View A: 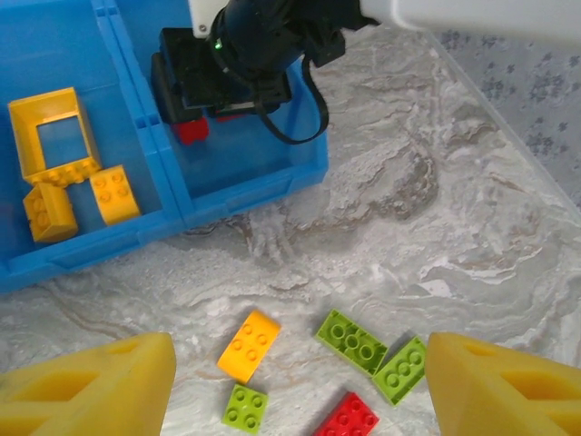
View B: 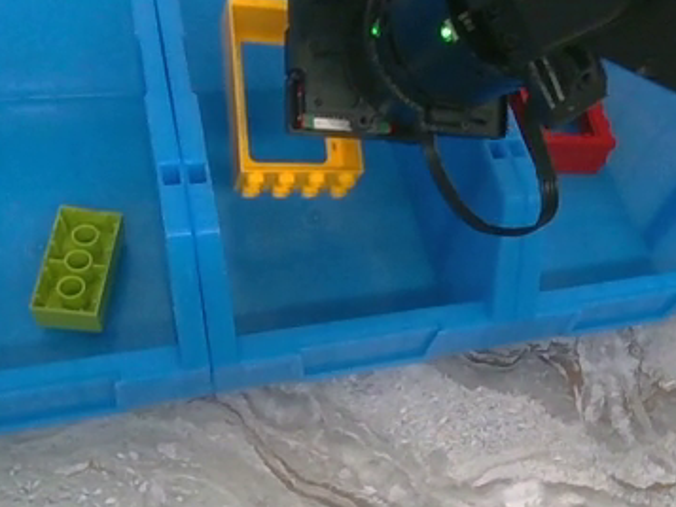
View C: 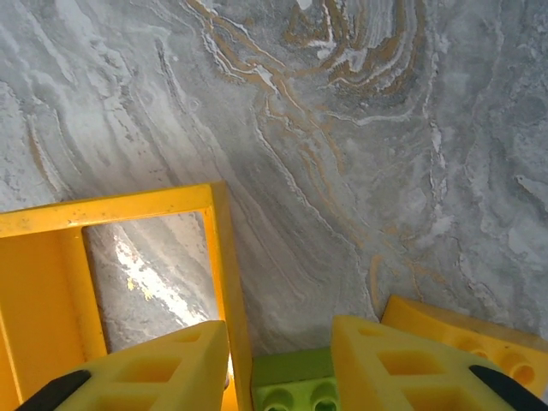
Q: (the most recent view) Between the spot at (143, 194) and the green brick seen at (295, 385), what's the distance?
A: About 8.0 cm
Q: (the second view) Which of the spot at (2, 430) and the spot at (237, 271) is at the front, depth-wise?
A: The spot at (2, 430)
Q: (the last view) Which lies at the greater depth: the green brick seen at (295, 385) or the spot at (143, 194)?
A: The green brick seen at (295, 385)
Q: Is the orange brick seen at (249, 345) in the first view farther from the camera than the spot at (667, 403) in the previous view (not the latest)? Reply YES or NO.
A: NO
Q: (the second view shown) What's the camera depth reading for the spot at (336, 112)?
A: About 32.7 cm
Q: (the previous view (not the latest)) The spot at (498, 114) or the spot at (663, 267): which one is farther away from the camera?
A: The spot at (663, 267)
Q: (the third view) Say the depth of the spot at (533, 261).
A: About 12.7 cm
